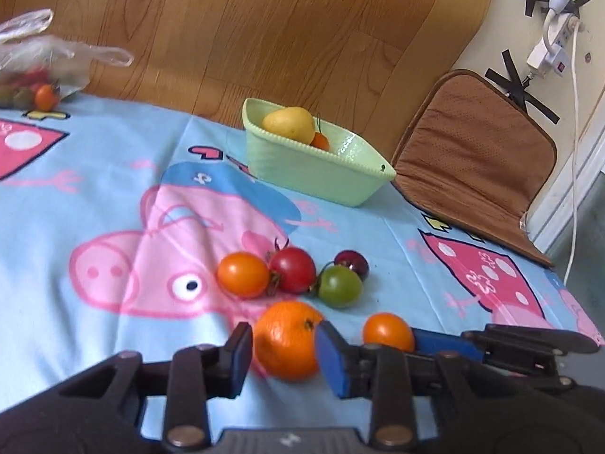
Operator: With pixel x increasing to the right, is the image centre's x minus the brown cushion seen at column 469, row 160's x-coordinate positive or negative?
Robot: negative
Operator: If you slide a card upward over the picture from the bottom, which of the orange mandarin seen at column 287, row 329 or the lemon seen at column 288, row 125 disappears sooner?
Robot: the orange mandarin
Operator: Which way should the camera turn, left or right, for the brown cushion seen at column 469, row 160 to still be visible after whatever is at the centre of the current view has left the frame?
Robot: right
Operator: Moving the orange mandarin seen at column 287, row 329 and the lemon seen at column 288, row 125 only sideways so that one eclipses the other as seen from the camera, which gets eclipsed, the lemon seen at column 288, row 125 or the orange mandarin seen at column 287, row 329?
Robot: the lemon
Operator: A rope from the camera is just long enough to reach the lemon seen at column 288, row 125. Would it reach the green tomato seen at column 340, row 285 too?
Robot: yes
